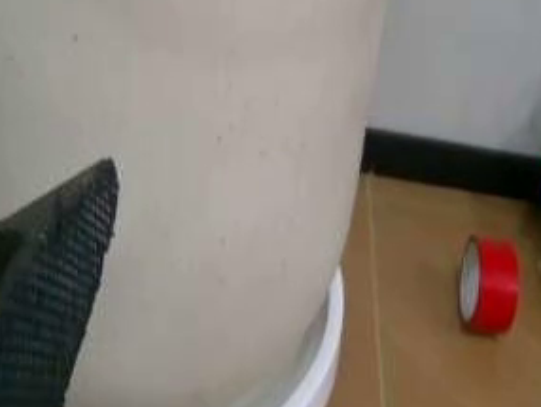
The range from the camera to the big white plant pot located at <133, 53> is 13 in.
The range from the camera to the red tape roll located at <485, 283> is 29 in.
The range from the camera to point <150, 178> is 15 in.
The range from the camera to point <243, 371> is 19 in.
